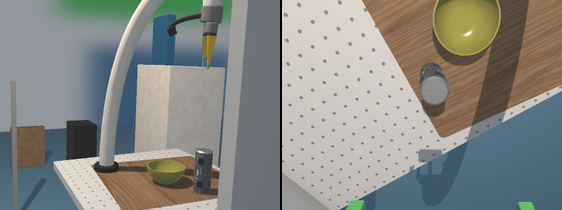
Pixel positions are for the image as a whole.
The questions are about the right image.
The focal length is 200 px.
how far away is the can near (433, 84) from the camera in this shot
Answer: Approximately 35.1 cm.
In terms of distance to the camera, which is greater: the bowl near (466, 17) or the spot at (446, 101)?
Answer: The spot at (446, 101).
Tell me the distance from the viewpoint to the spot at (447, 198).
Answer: Approximately 166.1 cm.
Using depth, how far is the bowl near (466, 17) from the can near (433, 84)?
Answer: Approximately 18.4 cm.
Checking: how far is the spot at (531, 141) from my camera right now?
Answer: Approximately 145.3 cm.
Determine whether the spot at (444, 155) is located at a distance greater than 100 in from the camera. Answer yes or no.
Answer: No.
